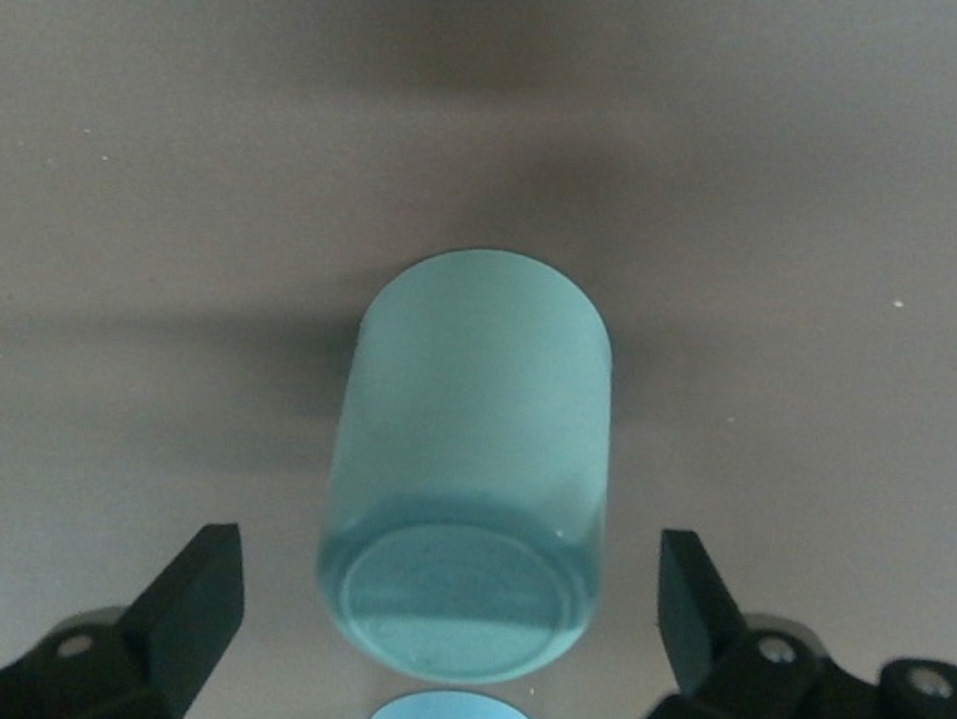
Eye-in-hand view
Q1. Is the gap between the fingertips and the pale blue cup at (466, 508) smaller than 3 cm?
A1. no

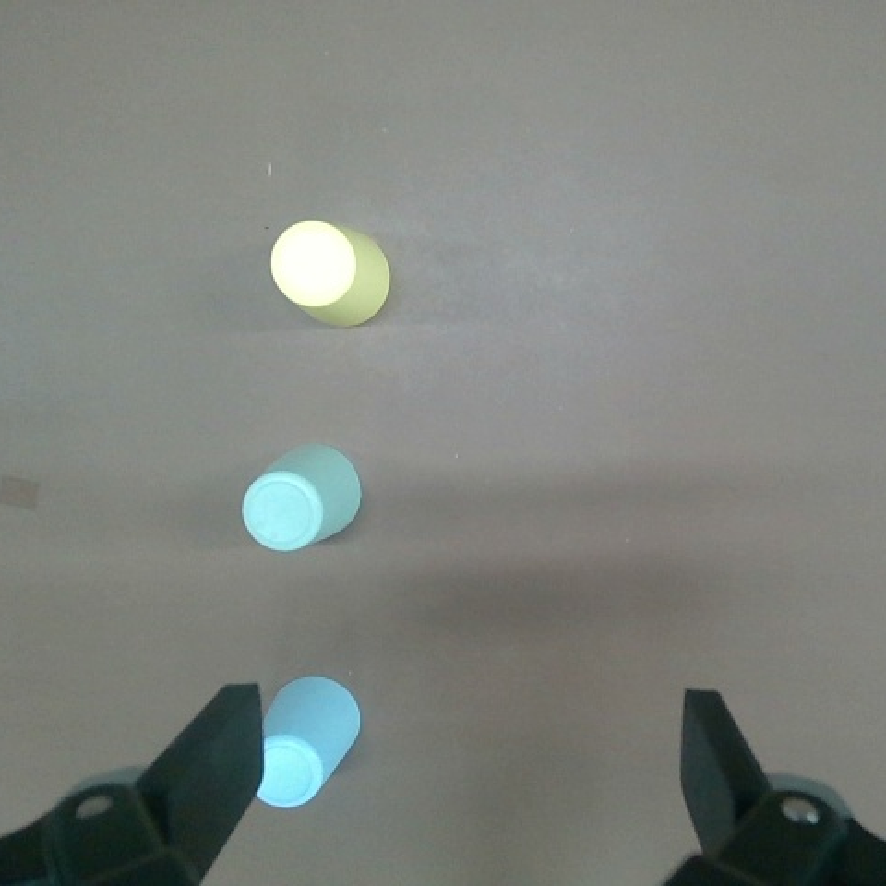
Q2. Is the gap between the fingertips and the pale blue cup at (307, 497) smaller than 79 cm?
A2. yes

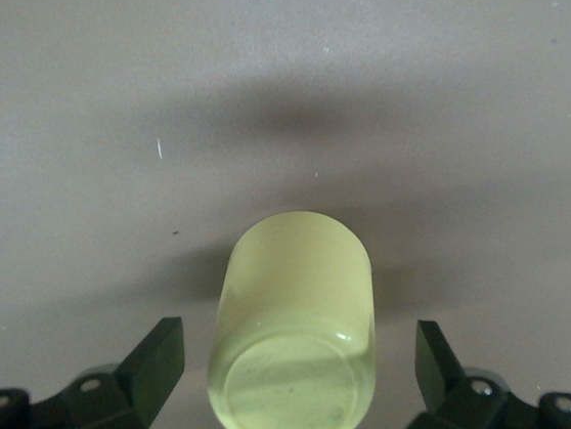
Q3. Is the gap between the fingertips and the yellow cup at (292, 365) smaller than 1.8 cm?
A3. no

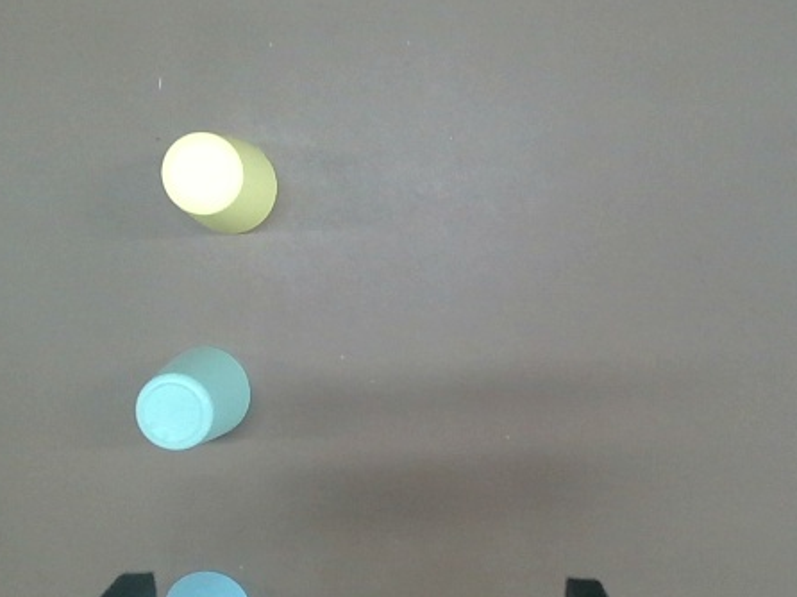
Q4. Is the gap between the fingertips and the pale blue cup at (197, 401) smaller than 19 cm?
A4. no

